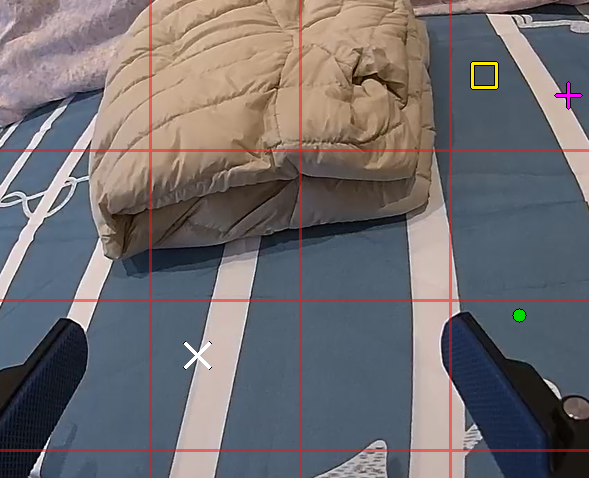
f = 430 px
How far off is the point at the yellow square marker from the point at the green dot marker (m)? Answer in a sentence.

The straight-line distance between the point at the green dot marker and the point at the yellow square marker is 0.240 m.

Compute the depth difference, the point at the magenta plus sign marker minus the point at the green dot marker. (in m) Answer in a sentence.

From the viewpoint, the point at the magenta plus sign marker is farther than the point at the green dot marker by approximately 0.091 m.

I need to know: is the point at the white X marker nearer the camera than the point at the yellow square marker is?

Yes

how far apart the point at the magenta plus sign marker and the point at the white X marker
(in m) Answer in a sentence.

The actual distance between the point at the magenta plus sign marker and the point at the white X marker is close to 0.351 m.

